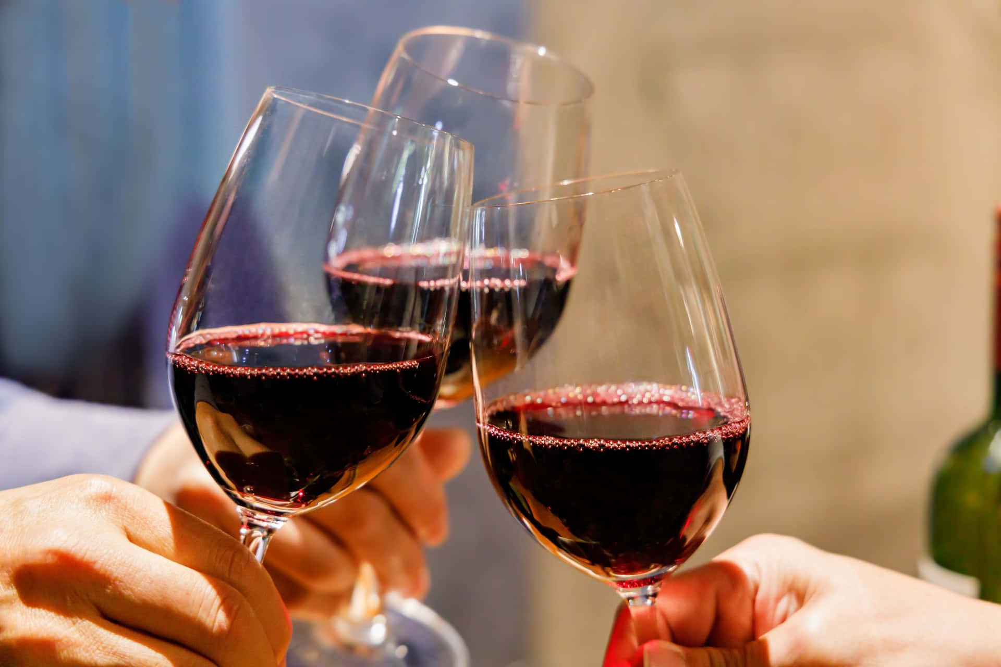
[request] What does the wine glass bowl at (x=288, y=320) measure across in centimeters?
[reply] 8.3
[request] Guess the length of the wine glass bowl at (x=288, y=320). Give it in centimeters.
[reply] 14.4
[request] what length is the wine glass rim at (x=580, y=181)
Give it in centimeters.
[reply] 7.0
